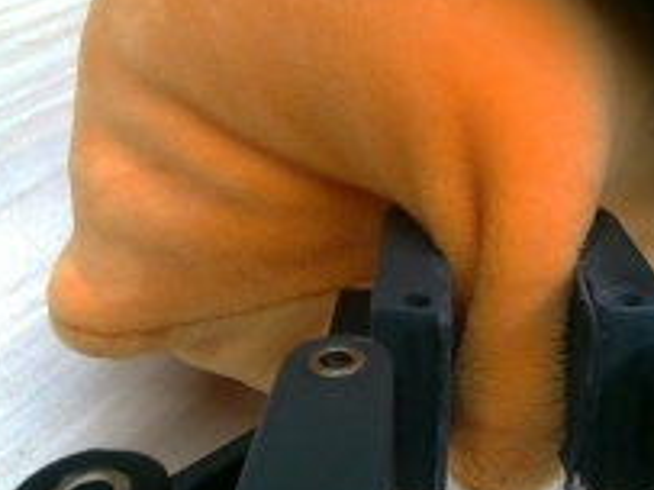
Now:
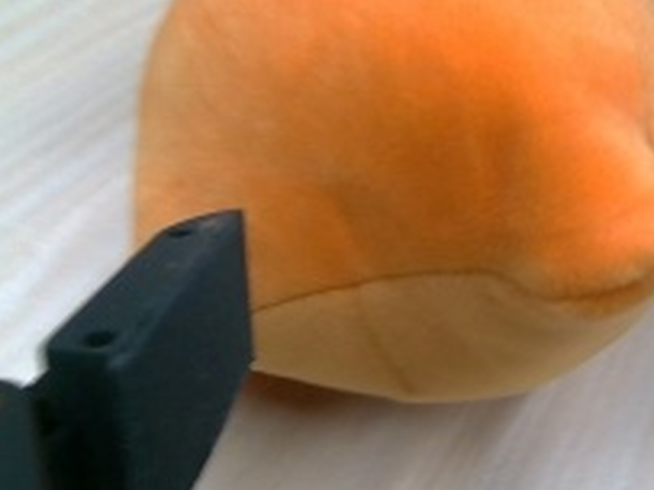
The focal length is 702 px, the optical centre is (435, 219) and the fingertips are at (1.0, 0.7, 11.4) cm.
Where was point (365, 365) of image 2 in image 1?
[265, 360]
